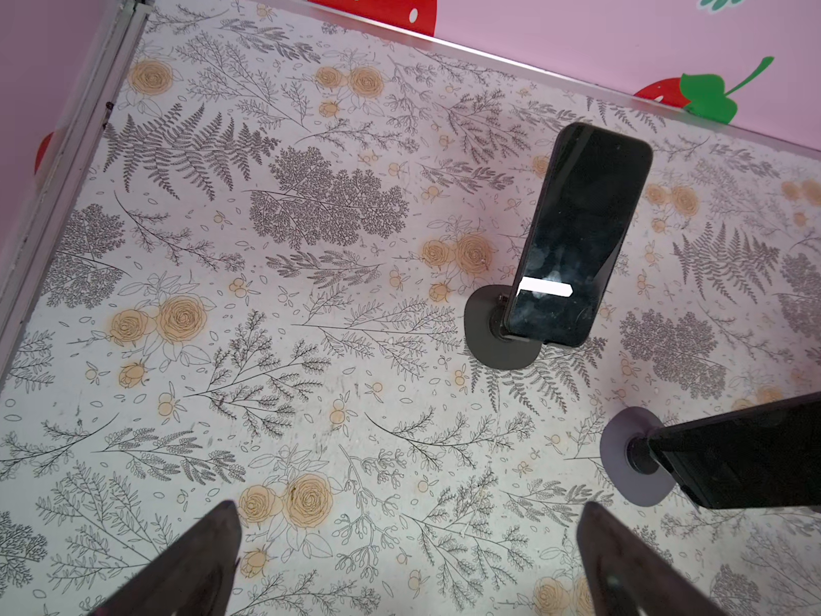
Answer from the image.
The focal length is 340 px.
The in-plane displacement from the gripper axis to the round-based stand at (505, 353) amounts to 0.09 m right and 0.09 m down.
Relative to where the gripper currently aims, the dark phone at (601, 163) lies 0.13 m right and 0.07 m up.
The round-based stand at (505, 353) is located 0.25 m from the end effector's fingertips.
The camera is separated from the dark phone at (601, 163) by 0.24 m.
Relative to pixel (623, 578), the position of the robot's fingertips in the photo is higher.
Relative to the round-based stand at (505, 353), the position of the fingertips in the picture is lower.
